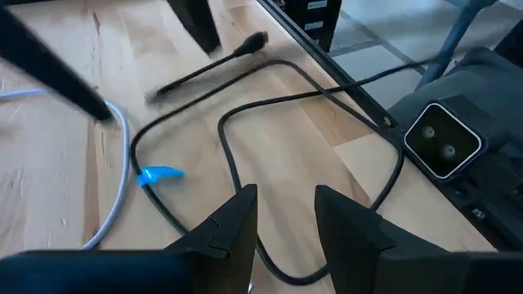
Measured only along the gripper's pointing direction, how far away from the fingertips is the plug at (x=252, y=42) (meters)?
0.249m

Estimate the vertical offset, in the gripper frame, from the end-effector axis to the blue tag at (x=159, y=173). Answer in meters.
down by 0.027m

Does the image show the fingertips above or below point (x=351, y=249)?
above

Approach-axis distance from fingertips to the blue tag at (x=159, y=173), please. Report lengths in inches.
3.1in

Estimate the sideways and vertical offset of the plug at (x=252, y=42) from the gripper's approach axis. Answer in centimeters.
left by 2.5cm / up by 6.8cm

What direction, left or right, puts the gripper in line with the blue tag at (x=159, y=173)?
left

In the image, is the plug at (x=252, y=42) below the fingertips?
no

